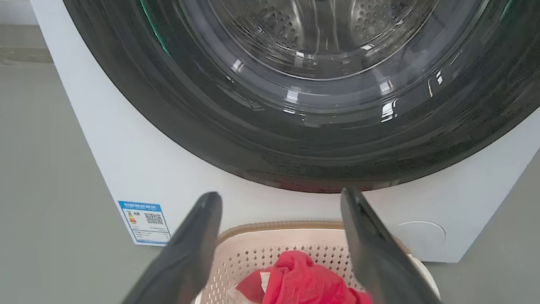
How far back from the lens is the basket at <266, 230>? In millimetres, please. It's 429 millimetres away.
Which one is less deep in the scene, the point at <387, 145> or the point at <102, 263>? Closer: the point at <387, 145>
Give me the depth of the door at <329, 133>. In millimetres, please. I'd say 329 millimetres.
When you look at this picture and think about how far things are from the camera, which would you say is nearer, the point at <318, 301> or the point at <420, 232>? I'd say the point at <318, 301>.
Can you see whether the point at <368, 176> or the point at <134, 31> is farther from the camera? The point at <368, 176> is further.
